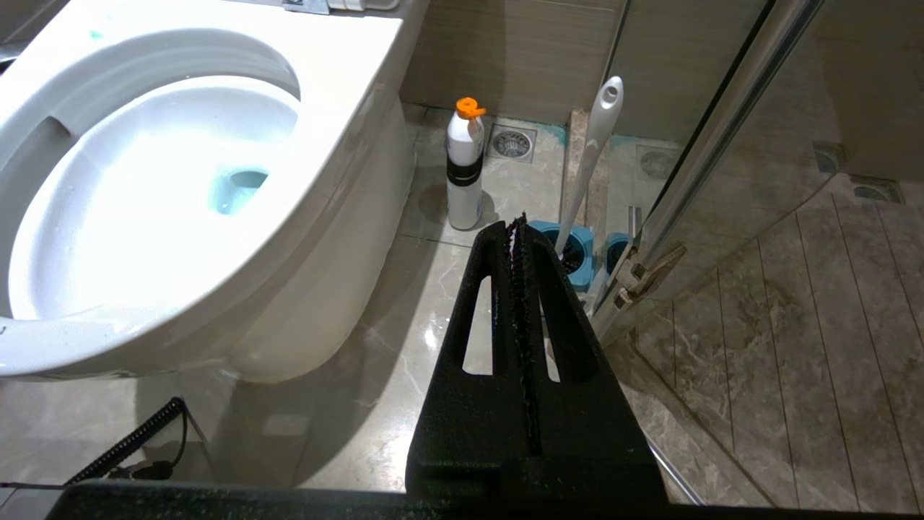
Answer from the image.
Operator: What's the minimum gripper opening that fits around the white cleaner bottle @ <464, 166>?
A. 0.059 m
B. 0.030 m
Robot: A.
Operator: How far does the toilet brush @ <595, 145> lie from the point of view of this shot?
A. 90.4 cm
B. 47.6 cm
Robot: B.
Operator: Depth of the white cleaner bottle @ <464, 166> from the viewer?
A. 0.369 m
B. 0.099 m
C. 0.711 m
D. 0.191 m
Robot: C.
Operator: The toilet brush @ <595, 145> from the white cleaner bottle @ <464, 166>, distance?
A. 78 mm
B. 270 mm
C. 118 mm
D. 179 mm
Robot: B.
